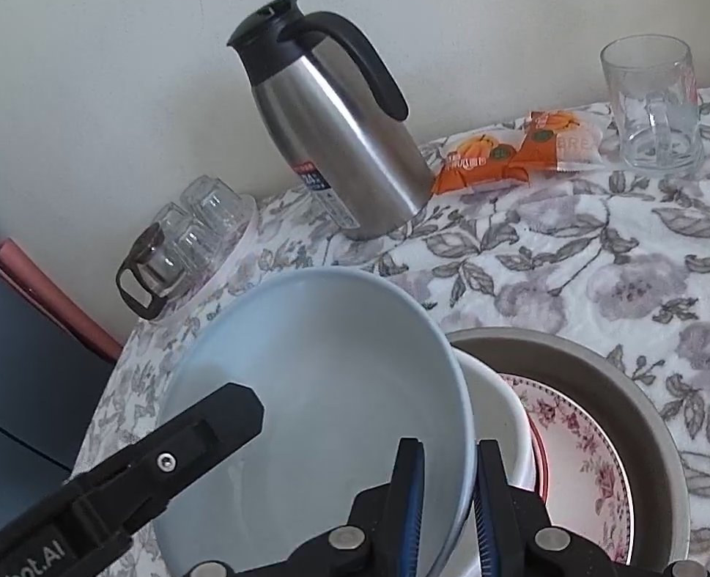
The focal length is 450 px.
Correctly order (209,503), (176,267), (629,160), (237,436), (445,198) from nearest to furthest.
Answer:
1. (237,436)
2. (209,503)
3. (629,160)
4. (445,198)
5. (176,267)

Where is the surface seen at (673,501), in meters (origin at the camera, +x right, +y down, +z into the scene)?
(0.134, 0.091, 0.141)

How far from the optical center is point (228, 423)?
12.7 centimetres

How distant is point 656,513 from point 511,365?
0.118 metres

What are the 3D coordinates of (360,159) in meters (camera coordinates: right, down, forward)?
(0.003, -0.129, 0.441)

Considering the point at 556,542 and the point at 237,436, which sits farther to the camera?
the point at 237,436

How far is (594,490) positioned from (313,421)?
14.3cm

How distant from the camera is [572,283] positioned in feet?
1.028

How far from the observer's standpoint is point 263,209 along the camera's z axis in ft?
2.453

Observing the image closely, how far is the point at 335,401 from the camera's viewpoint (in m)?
0.159

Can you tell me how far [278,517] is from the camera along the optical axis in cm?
14.9

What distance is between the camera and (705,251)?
256 mm

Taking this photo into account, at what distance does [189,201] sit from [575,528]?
0.705 m

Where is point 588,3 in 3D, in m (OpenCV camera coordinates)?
(0.242, -0.336, 0.387)

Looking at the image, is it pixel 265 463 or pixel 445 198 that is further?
pixel 445 198

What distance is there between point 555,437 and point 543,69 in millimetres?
454

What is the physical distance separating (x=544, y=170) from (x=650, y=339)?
0.214 metres

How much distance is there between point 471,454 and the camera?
3.95 inches

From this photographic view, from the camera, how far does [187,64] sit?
2.015ft

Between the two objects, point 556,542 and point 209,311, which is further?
point 209,311

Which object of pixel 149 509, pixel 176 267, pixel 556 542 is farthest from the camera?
pixel 176 267

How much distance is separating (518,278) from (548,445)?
0.538ft

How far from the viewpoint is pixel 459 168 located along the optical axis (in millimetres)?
430
